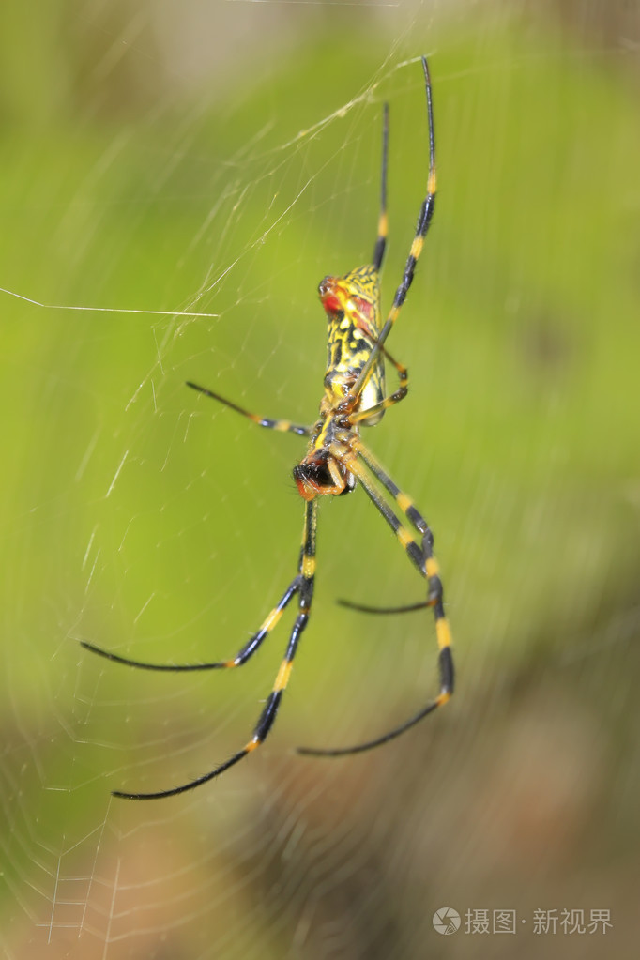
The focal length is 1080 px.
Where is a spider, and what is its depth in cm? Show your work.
Location: (345, 471)
Opposite edges: (299, 748), (426, 63)
Apparent size = sqrt((426 - 299)^2 + (748 - 63)^2) = 697 px
Actual size: about 7.5 cm
Distance = focal length * actual size / apparent size = 1080 * 7.5 / 697 = 11.6 cm
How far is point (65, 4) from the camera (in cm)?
12.0
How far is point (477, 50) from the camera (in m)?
0.144
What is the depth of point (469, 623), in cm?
15.3
